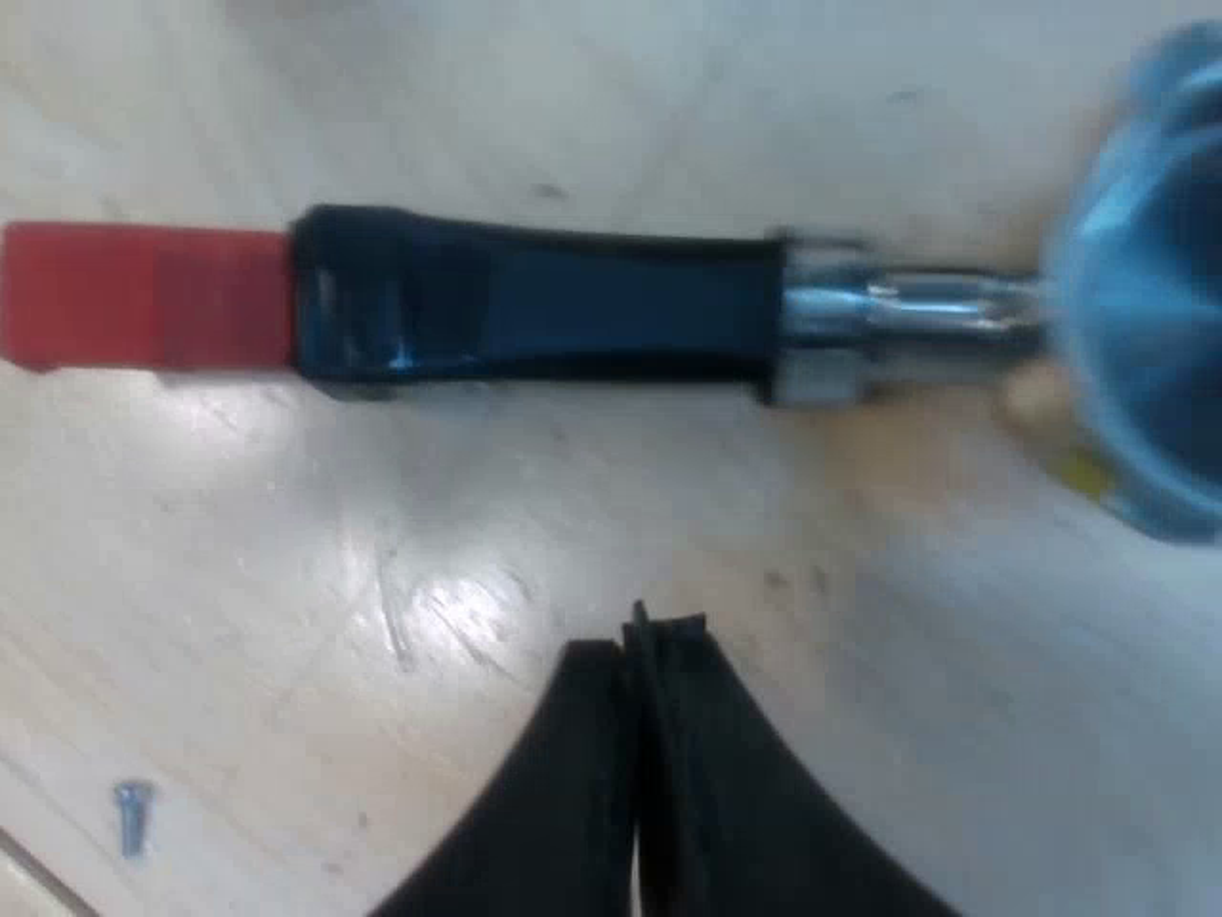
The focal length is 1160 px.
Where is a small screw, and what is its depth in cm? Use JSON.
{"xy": [130, 812], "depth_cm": 20.2}
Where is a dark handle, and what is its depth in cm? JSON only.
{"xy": [545, 306], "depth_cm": 16.1}
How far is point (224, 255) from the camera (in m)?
0.167
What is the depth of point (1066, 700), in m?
0.178
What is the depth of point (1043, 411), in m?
0.153
